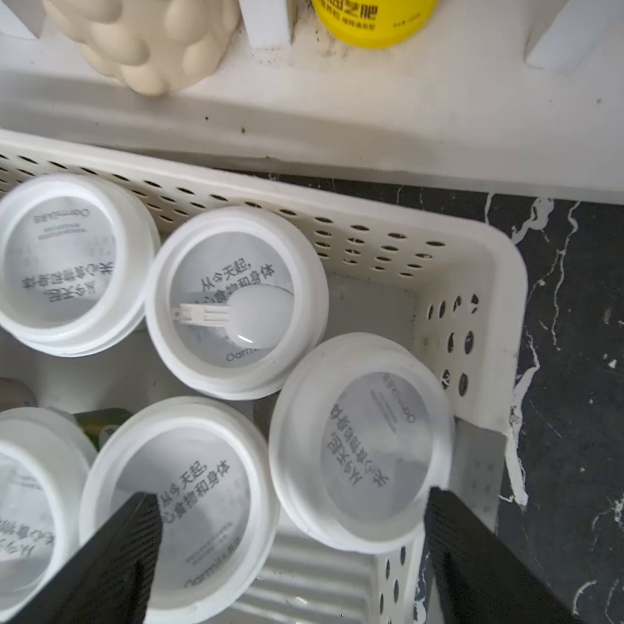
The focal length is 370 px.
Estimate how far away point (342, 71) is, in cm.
21.0
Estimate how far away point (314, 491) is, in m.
0.122
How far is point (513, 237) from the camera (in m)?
0.208
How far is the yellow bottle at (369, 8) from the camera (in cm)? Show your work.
True size ≈ 6.2 cm
Edges: (313, 8), (434, 8)
Apparent size = 434 − 313 = 121 px
Depth = focal length × true size / apparent size = 370 × 6.2 / 121 = 19.0 cm
